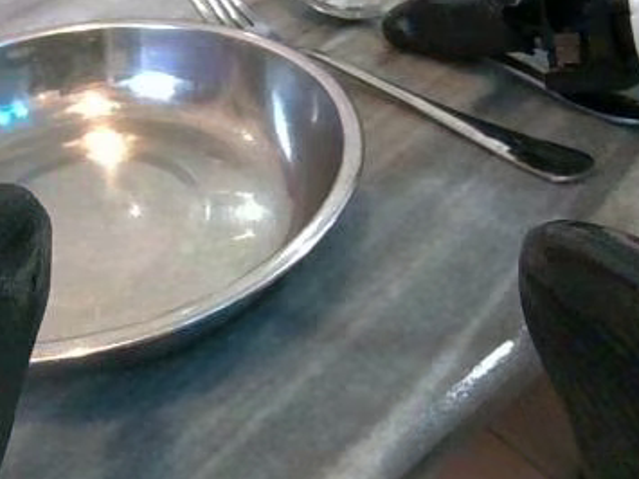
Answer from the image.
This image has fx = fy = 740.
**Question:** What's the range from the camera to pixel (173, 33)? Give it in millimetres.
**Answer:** Depth: 255 mm.

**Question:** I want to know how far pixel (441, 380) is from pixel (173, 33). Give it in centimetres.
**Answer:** Best guess: 15.3 cm.

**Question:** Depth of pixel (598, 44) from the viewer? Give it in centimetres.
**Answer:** Approximately 23.9 cm.

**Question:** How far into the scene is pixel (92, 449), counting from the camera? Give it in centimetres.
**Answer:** Looks like 16.2 cm.

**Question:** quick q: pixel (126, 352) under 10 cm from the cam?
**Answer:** Nope.

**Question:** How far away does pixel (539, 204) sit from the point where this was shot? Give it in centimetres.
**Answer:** Its depth is about 23.1 cm.

